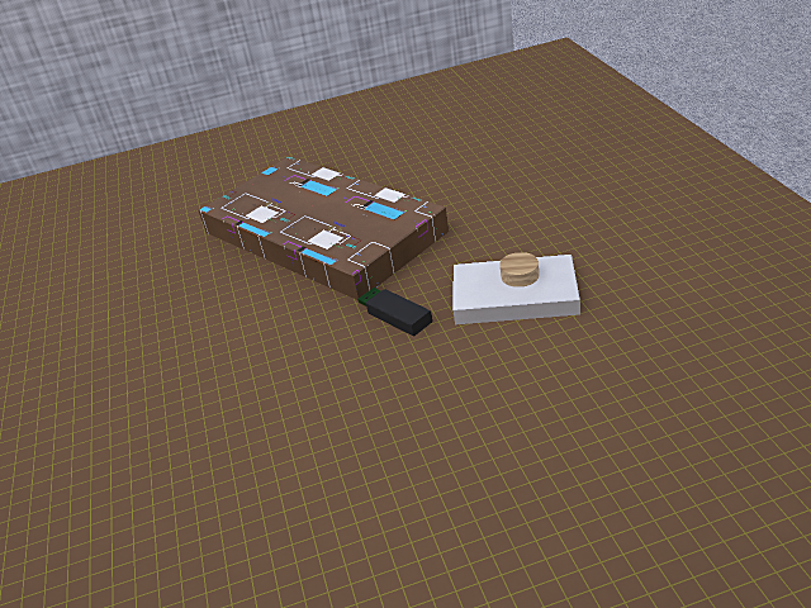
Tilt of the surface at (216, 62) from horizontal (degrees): 90 degrees
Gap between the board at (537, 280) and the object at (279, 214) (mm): 37 millimetres
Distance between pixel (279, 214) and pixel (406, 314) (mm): 142 millimetres
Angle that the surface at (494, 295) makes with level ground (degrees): 0 degrees
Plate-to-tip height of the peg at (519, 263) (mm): 9 millimetres
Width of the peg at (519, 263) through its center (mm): 22 millimetres
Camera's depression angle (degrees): 37 degrees
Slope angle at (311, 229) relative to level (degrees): 0 degrees
